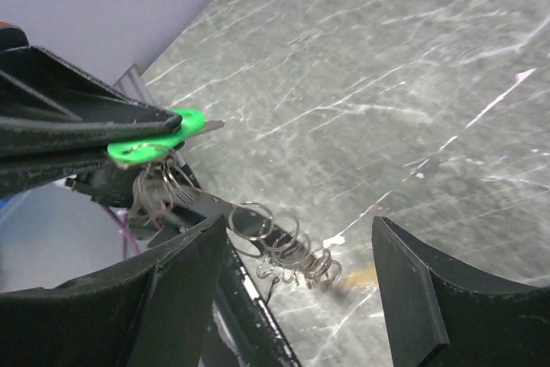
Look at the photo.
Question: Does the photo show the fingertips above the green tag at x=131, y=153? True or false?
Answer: False

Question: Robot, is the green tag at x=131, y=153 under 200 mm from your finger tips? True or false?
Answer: True

